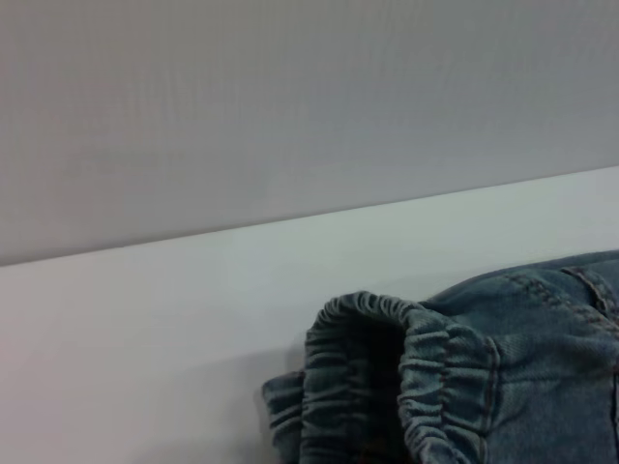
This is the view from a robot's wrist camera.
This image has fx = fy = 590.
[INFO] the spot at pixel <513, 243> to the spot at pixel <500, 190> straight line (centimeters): 4.5
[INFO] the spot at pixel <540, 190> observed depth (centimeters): 39.1
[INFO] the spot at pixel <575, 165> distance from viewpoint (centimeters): 39.6
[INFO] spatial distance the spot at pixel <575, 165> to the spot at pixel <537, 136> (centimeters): 5.3
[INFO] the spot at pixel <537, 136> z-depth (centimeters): 36.2
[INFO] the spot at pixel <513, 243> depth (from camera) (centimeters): 35.8
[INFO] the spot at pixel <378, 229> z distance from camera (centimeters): 35.6
